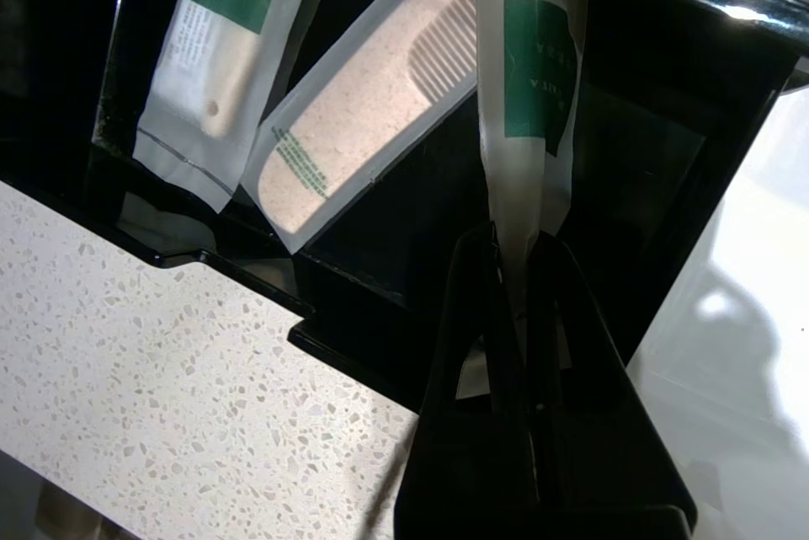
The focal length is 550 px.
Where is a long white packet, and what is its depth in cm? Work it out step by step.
Position in the image: (239, 2)
Edges: (162, 49), (271, 87)
Apparent span = √((271 − 162)² + (87 − 49)²) = 115 px
Real span ≈ 3.7 cm
Distance from the camera = focal length × real span ÷ apparent span = 550 × 3.7 ÷ 115 = 17.7 cm
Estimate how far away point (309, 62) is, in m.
0.17
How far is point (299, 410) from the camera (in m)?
0.22
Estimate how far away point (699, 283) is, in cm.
17.6
